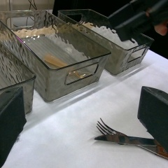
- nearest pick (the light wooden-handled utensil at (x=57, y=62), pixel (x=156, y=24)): Pixel (x=156, y=24).
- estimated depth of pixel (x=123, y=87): 37.1 cm.
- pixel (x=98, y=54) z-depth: 34.5 cm.
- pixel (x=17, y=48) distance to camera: 29.6 cm.
